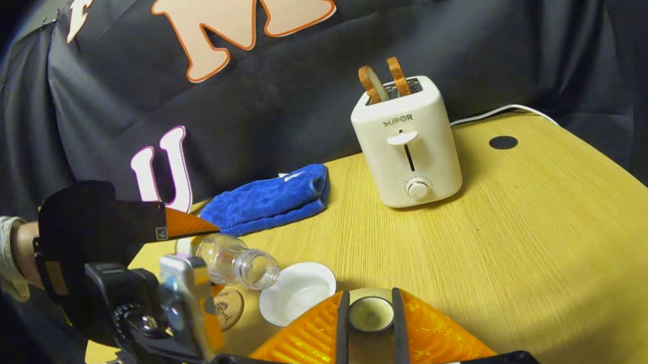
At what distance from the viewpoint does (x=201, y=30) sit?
472mm

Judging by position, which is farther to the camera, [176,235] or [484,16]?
[484,16]

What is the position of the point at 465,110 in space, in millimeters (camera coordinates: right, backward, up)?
(304, -496, 182)

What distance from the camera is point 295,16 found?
45.4 cm

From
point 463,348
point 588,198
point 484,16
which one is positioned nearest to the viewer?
point 463,348

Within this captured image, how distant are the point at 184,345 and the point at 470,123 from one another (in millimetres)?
660

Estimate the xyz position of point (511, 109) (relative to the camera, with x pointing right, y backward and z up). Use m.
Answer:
(0.432, -0.484, 0.200)

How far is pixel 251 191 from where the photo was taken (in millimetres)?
620

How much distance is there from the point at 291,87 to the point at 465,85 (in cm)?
38.3

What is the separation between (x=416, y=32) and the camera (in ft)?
1.417

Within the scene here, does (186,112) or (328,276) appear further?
(186,112)

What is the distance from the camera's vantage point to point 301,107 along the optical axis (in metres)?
0.589

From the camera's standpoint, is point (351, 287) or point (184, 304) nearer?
point (184, 304)

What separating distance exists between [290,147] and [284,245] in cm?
32.4

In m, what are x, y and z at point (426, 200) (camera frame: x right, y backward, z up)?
(0.138, -0.338, -0.028)

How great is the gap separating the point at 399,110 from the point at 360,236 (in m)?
0.199

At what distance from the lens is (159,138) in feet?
2.187

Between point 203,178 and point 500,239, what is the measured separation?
0.773 metres

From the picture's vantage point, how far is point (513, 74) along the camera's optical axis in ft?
1.344

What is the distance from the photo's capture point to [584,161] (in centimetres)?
25.6

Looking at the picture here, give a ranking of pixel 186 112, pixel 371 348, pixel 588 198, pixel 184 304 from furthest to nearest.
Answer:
pixel 186 112, pixel 588 198, pixel 184 304, pixel 371 348

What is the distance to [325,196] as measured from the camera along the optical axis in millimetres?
492
